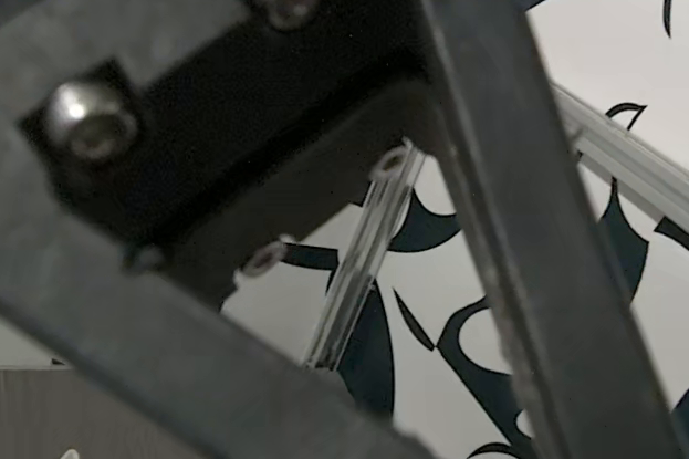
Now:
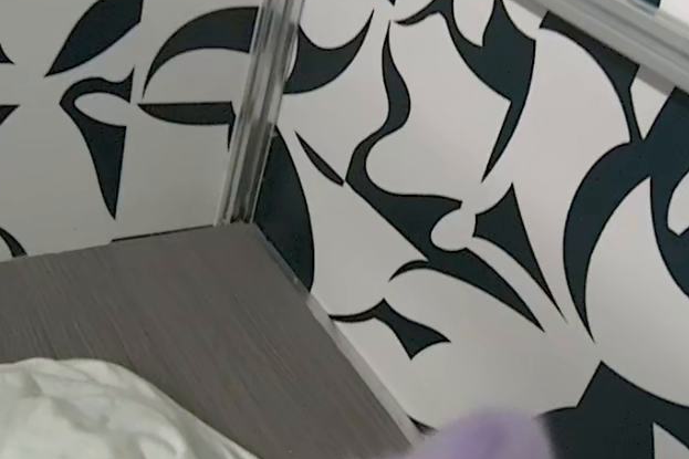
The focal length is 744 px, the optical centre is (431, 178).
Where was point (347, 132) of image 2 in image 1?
[445, 299]
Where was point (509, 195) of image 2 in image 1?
hidden
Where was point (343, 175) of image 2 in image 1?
[435, 341]
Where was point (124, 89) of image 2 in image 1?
hidden
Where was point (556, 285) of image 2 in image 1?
out of view
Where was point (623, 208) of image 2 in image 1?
out of view
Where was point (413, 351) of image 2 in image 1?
out of view
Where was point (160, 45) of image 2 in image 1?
hidden
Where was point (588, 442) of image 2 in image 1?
out of view
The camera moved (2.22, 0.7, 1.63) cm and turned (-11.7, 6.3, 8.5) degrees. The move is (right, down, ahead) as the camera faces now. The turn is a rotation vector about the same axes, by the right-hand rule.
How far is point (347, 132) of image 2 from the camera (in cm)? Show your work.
In image 1: (445, 299)
Lens distortion: small, but non-square pixels can throw off triangulation
Estimated depth: about 78.4 cm
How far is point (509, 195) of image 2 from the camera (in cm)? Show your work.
In image 1: hidden, so can't triangulate
Estimated depth: about 63.2 cm
